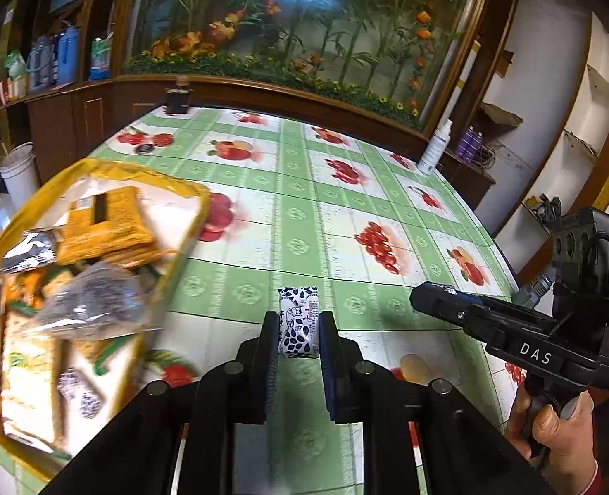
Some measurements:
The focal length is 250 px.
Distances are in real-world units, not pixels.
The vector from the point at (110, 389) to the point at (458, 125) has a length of 186 centimetres.
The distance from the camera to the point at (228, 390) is 7 centimetres.
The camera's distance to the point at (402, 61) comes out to 107 centimetres.
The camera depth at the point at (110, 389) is 11 centimetres.
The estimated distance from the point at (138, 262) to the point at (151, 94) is 128 centimetres.
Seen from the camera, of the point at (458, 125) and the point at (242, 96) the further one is the point at (458, 125).
